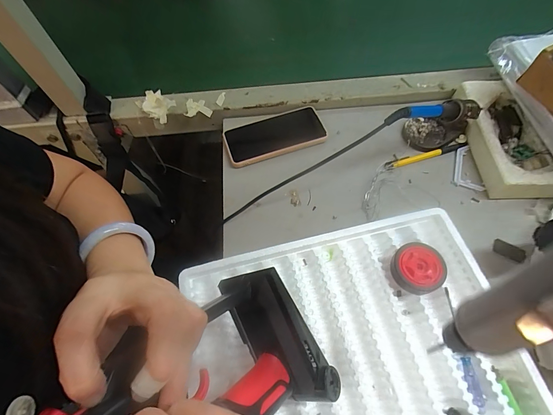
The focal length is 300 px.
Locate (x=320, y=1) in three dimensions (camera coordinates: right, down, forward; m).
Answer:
(0.106, -0.500, 0.733)

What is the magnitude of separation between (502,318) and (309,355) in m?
0.16

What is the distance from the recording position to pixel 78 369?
5.45 inches

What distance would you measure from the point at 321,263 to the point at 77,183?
0.968 ft

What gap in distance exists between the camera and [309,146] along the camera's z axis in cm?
49.4

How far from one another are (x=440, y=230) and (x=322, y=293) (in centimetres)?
17.4

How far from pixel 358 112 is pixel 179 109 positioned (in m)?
0.31

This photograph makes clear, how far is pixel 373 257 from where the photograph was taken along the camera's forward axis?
0.38 meters

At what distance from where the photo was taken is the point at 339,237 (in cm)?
38.0

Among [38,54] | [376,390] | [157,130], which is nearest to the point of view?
[376,390]

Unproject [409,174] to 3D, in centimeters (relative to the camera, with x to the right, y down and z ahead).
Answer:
(20.4, -5.1, 46.2)

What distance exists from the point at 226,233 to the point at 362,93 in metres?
0.33

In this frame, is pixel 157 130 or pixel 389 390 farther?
pixel 157 130

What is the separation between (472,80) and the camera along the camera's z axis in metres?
0.51

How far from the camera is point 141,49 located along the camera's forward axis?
684 millimetres

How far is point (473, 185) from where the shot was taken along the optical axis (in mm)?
450

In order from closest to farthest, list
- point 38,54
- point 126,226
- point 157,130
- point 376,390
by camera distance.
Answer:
point 126,226, point 376,390, point 38,54, point 157,130

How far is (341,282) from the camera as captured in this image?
38.2 centimetres

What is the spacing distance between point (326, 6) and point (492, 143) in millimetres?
521

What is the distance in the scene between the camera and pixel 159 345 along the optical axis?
5.98 inches

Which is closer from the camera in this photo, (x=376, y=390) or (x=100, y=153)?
(x=376, y=390)

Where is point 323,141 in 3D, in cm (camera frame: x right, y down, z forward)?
(7.7, -10.6, 49.0)

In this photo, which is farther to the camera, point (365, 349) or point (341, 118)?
point (341, 118)
